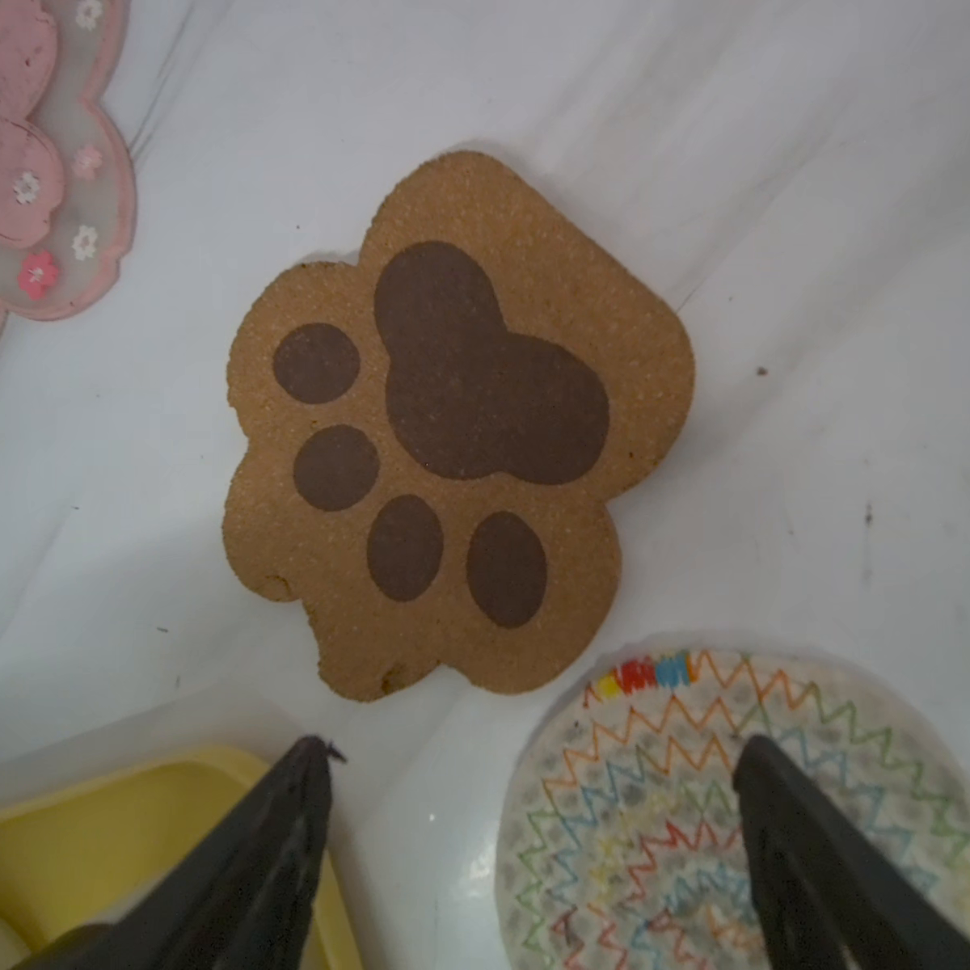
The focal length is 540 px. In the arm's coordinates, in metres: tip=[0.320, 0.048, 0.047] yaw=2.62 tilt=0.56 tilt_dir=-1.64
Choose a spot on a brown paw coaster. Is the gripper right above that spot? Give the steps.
Brown paw coaster: at (460, 419)
Where the gripper would land: (559, 691)
Gap right in the picture ≈ -0.024 m
Gap up in the picture ≈ 0.061 m
Picture right, in the arm's axes = (cos(yaw), sin(yaw)) = (cos(2.62), sin(2.62)) = (-0.867, 0.498)
Picture up, in the arm's axes = (-sin(yaw), cos(yaw)) = (-0.498, -0.867)
Move = gap right × picture right + gap up × picture up = -0.024 × (-0.867, 0.498) + 0.061 × (-0.498, -0.867) = (-0.010, -0.065) m
Target = tip + move = (0.320, 0.048) + (-0.010, -0.065) = (0.310, -0.017) m
Length of the move = √((-0.010)² + (-0.065)²) = 0.066 m
Lined up (within 0.02 m)? 0.066 ≥ 0.02, so no
